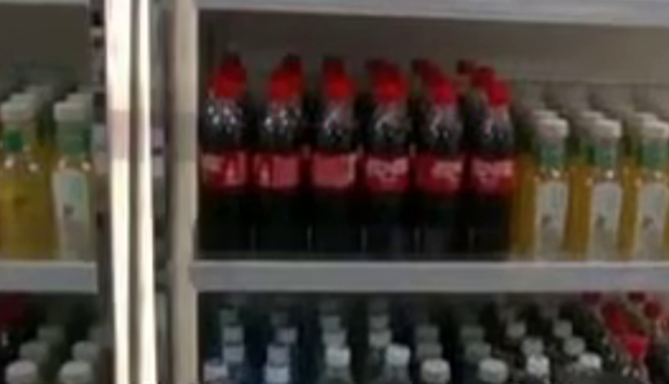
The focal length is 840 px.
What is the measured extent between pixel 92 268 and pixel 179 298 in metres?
0.115

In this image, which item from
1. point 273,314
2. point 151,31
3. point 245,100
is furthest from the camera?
point 273,314

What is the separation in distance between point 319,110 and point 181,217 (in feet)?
0.739

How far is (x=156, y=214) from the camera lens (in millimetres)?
988

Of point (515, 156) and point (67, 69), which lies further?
point (67, 69)

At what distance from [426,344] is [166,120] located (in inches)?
19.28

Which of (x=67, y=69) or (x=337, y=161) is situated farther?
(x=67, y=69)

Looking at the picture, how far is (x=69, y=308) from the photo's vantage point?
4.269ft

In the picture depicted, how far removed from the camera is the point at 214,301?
132.5 centimetres

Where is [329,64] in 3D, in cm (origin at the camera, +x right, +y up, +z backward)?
(-0.7, 19.3, -127.8)

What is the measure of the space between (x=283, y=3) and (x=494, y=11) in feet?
0.875

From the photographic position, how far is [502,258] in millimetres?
1124

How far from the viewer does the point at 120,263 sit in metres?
0.973

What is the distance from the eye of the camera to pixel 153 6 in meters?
0.952

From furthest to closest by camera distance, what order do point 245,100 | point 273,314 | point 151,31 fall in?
point 273,314, point 245,100, point 151,31

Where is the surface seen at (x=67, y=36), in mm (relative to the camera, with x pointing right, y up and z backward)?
(-427, 248, -1358)

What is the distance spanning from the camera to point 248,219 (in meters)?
1.113

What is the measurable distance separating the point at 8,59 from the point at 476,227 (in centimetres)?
79.9

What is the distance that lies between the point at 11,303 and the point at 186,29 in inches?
20.46

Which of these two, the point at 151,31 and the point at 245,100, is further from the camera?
the point at 245,100

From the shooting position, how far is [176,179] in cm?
105.3

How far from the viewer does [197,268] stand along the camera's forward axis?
106.8 cm

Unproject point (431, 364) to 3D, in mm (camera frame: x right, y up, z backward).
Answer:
(134, -239, -1143)
